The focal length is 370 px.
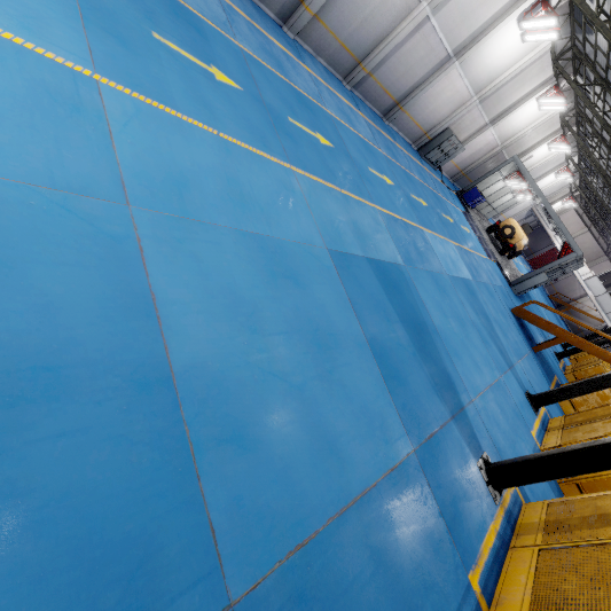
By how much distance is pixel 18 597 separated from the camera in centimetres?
226

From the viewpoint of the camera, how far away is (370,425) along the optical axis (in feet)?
18.6

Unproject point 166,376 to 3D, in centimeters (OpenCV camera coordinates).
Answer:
(-134, 68, 357)

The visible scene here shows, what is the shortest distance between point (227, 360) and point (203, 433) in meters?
0.87

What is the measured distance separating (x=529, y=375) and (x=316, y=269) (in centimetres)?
1391

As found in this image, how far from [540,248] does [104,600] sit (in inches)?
2430

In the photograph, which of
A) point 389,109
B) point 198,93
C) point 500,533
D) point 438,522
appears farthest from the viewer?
point 389,109

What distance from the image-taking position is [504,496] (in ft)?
26.8

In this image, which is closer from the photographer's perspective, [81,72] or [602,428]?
[81,72]

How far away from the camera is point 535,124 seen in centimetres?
2500

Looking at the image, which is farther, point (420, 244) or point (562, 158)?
point (562, 158)

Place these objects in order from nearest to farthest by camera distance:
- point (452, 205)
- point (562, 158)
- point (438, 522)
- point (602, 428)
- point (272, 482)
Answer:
point (272, 482), point (438, 522), point (602, 428), point (452, 205), point (562, 158)

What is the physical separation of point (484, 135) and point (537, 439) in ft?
67.3

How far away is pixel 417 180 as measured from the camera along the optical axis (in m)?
18.3

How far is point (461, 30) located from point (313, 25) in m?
7.22

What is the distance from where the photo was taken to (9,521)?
236 centimetres

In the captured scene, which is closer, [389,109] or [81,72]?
[81,72]

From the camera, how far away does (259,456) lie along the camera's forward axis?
155 inches

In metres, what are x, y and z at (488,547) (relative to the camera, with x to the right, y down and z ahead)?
(3.25, 4.27, 6.65)

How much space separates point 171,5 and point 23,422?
8292mm

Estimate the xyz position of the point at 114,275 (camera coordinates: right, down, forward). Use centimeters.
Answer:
(-189, -30, 363)

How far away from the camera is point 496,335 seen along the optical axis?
594 inches

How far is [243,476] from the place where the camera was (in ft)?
12.2
